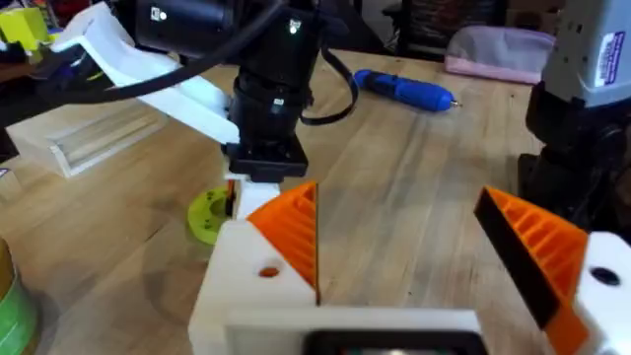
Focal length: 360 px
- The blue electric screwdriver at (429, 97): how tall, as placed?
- 4 centimetres.
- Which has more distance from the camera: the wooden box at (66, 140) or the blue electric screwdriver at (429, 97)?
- The blue electric screwdriver.
